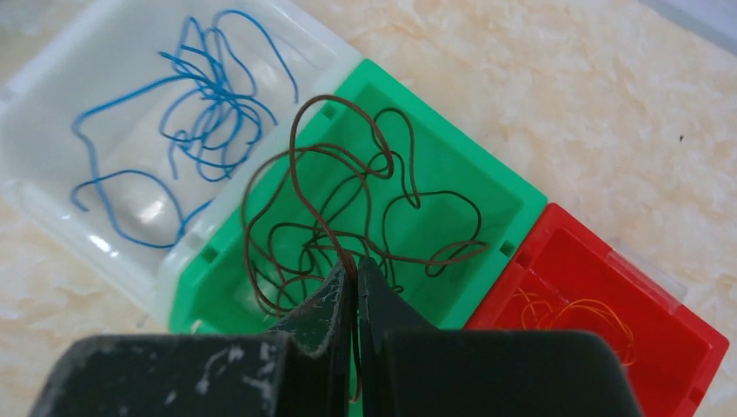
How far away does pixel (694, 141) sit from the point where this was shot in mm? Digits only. 293
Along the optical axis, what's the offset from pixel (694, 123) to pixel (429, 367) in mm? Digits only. -263
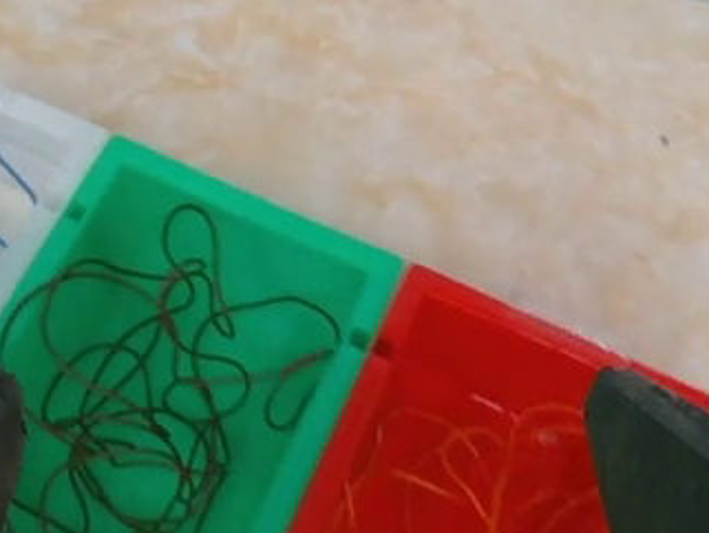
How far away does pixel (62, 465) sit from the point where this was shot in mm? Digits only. 373
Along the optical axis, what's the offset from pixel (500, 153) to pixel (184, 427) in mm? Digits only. -68
